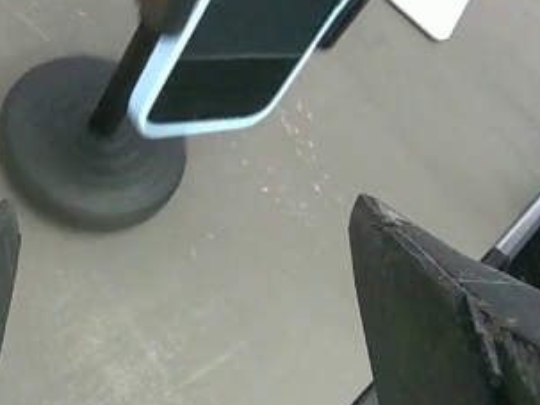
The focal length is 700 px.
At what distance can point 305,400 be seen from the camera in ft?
1.402

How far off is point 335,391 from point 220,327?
83 mm

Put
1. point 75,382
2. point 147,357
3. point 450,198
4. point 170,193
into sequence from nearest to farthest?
1. point 75,382
2. point 147,357
3. point 170,193
4. point 450,198

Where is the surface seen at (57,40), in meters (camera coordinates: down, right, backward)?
(-0.103, -0.135, -0.423)

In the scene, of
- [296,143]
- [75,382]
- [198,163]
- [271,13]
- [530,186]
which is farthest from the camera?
[530,186]

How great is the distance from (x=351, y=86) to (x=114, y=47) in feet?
0.623

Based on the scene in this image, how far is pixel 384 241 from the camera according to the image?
5.04 inches

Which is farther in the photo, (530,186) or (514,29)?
(514,29)

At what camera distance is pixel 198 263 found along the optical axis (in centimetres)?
42.2

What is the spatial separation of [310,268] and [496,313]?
0.372 m

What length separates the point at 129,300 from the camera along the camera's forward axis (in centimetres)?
39.1

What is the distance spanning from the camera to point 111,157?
1.267 feet

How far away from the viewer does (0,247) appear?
0.131 m

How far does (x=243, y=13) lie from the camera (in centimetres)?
25.6

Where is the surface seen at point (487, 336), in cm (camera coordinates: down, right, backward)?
(1.5, 2.5, -8.7)

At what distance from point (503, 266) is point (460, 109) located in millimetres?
133

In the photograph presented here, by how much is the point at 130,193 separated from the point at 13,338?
0.328 ft

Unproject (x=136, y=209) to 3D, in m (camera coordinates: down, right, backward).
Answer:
(0.004, -0.077, -0.396)

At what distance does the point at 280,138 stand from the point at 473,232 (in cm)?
16.9

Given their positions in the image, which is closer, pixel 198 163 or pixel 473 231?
pixel 198 163

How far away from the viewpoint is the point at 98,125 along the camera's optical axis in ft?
1.248

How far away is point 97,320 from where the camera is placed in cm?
37.8

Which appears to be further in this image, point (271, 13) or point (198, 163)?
point (198, 163)
